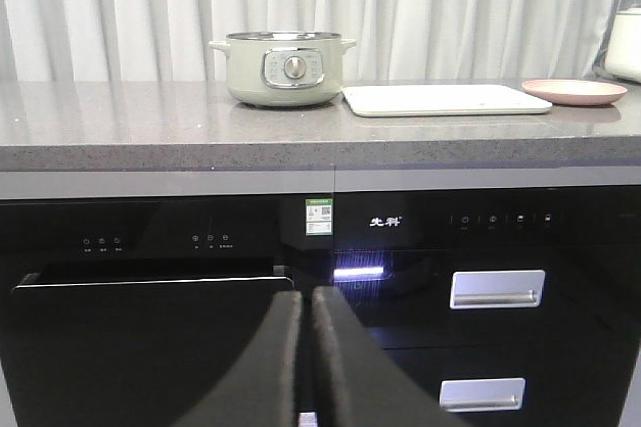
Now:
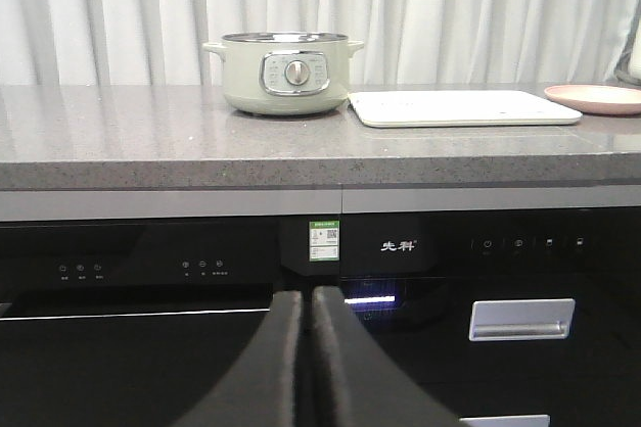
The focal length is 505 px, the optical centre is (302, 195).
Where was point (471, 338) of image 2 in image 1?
[452, 306]
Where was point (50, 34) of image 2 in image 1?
[65, 34]
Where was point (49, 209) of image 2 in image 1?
[75, 188]
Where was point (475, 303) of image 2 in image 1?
[455, 274]
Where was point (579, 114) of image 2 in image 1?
[549, 105]
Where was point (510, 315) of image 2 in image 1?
[487, 285]
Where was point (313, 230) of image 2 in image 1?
[309, 207]
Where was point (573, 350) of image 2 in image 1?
[544, 318]
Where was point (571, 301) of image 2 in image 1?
[542, 272]
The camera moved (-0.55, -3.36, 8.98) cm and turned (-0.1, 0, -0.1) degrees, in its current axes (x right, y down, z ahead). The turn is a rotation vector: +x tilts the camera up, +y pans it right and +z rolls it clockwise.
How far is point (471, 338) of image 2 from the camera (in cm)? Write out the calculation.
Same point in image 1: (452, 306)
Lens distortion: small
Corrected for the turn = (452, 306) rotated by (0.1, 0, 0.1) degrees = (452, 305)
Shift in y = 305 - 338 = -33 px
Pixels from centre = 305 - 195 = 110 px
Depth = (focal length · move down - pixels from centre · move ahead) / shift = (505 · (-3.36) - 110 · 8.98) / (-33) = (-1696.8 - 987.8) / (-33) = -2684.6 / (-33) = 81.4 cm
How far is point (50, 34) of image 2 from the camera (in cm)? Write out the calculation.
Same point in image 1: (65, 34)
Lens distortion: small
Corrected for the turn = (65, 34) rotated by (0.1, 0, 0.1) degrees = (65, 33)
Shift in x = 65 - 50 = 15 px
Pixels from centre = 65 - 302 = -237 px
Depth = (focal length · move right - pixels from centre · move ahead) / shift = (505 · (-0.55) - (-237) · 8.98) / 15 = (-277.75 - (-2128.26)) / 15 = 1850.51 / 15 = 123.4 cm
